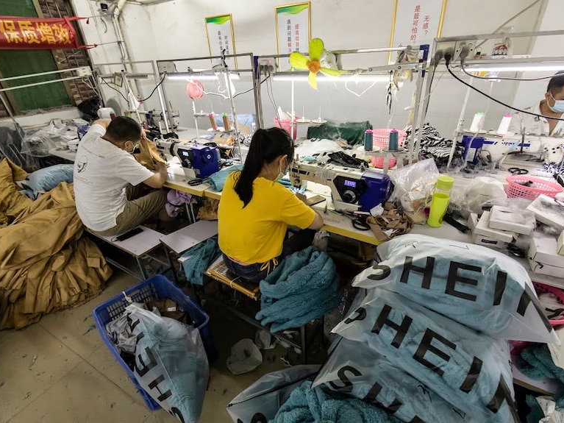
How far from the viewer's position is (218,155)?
258 cm

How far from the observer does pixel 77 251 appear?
109 inches

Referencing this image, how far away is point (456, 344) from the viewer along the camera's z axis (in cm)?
103

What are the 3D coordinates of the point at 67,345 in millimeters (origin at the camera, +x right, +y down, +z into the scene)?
(-1702, 1060, 2275)

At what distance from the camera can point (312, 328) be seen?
2247mm

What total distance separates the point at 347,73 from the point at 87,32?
5267 millimetres

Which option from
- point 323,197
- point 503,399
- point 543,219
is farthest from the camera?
point 323,197

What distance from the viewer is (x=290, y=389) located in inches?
60.7

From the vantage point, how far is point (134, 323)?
171cm

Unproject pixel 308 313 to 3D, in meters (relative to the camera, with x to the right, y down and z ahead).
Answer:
(0.15, 0.59, 1.66)

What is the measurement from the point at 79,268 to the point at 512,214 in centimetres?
336

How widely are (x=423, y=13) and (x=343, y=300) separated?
3.81 metres

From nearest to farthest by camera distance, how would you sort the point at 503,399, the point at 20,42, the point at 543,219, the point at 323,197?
the point at 503,399 < the point at 543,219 < the point at 323,197 < the point at 20,42

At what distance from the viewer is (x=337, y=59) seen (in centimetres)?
190

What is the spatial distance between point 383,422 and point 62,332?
8.48 feet

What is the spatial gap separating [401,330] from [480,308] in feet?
0.95

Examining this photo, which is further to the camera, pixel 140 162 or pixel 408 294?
pixel 140 162

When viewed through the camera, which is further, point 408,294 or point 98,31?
point 98,31

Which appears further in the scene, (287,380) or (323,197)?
(323,197)

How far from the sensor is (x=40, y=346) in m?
2.28

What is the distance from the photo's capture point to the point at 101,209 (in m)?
2.42

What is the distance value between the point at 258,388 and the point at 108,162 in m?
1.96

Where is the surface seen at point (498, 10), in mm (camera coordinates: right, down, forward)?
(2534, -2347, 3321)
